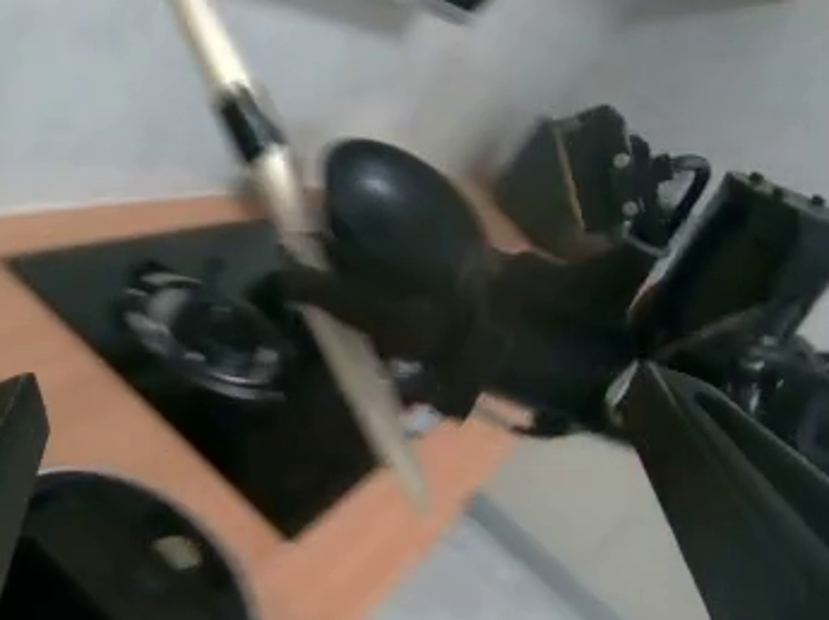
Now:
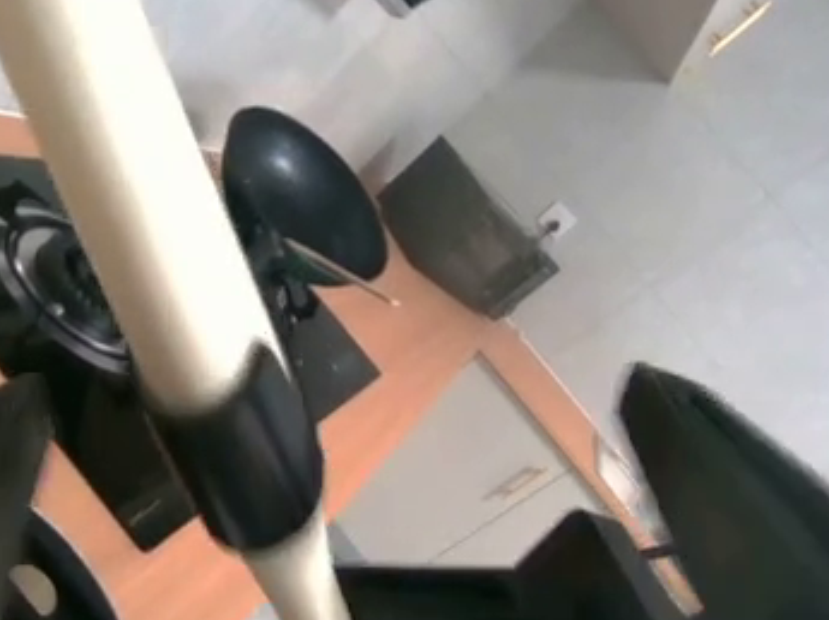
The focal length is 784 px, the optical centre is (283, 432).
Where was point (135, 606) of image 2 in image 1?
[283, 588]
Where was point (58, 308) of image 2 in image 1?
[197, 355]
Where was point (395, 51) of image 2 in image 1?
[479, 51]
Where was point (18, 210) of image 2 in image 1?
[147, 279]
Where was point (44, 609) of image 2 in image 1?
[186, 564]
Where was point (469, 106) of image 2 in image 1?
[570, 78]
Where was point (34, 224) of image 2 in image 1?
[166, 287]
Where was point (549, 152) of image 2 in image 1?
[663, 103]
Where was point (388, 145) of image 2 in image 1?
[493, 135]
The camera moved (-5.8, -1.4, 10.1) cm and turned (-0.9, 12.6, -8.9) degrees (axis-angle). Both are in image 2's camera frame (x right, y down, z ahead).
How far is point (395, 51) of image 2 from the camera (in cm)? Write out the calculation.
Same point in image 1: (479, 51)
Lens distortion: small
With the camera's turn undone = (479, 51) rotated by (0.9, -12.6, 8.9) degrees = (359, 71)
Disparity in x = 359 - 395 = -36 px
Pixels from centre = 359 - 283 = 76 px
Depth = (focal length · move right - pixels from centre · move ahead) / disparity = (784 · (-5.8) - 76 · 10.1) / (-36) = (-4547.2 - 767.6) / (-36) = -5314.8 / (-36) = 147.6 cm
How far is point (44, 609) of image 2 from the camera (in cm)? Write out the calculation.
Same point in image 1: (186, 564)
Lens distortion: small
With the camera's turn undone = (186, 564) rotated by (0.9, -12.6, 8.9) degrees = (-16, 527)
Disparity in y = 527 - 609 = -82 px
Pixels from centre = 527 - 432 = 95 px
Depth = (focal length · move down - pixels from centre · move ahead) / disparity = (784 · (-1.4) - 95 · 10.1) / (-82) = (-1097.6 - 959.5) / (-82) = -2057.1 / (-82) = 25.1 cm
